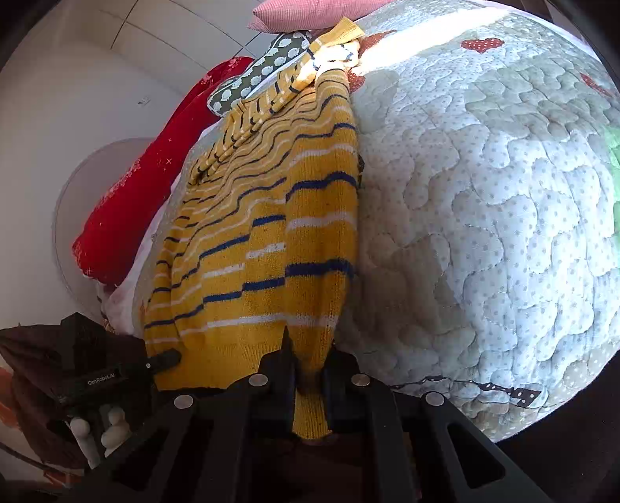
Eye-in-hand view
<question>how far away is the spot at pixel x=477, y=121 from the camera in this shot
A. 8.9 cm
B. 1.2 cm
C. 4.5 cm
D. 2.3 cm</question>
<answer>A</answer>
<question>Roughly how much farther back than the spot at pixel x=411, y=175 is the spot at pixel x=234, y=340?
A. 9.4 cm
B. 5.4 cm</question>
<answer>B</answer>
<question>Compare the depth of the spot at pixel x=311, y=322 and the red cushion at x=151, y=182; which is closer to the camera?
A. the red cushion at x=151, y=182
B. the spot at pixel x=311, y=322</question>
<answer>B</answer>
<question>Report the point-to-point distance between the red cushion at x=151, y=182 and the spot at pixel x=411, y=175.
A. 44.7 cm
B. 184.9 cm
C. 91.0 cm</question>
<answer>C</answer>
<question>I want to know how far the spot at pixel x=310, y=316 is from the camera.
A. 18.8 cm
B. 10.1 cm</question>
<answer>B</answer>
